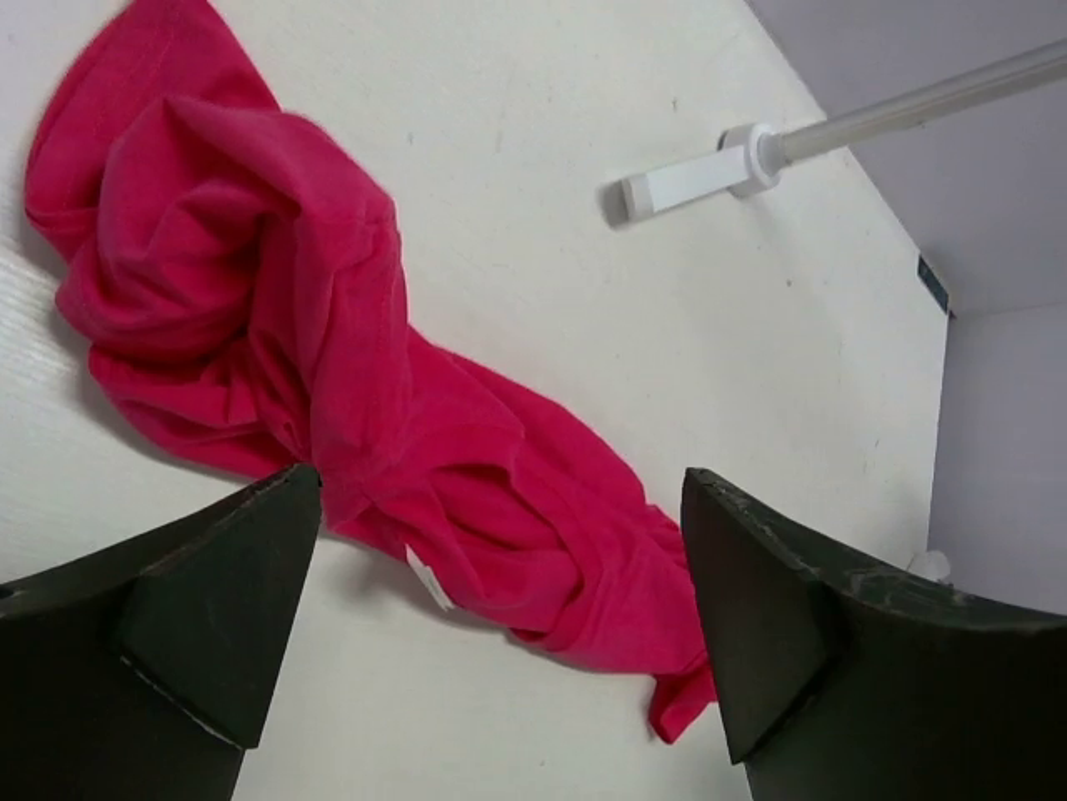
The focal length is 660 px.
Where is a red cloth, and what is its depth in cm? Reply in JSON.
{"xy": [230, 287], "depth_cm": 26.4}
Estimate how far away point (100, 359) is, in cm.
25.3
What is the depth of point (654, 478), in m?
0.484
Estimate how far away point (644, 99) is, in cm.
50.1
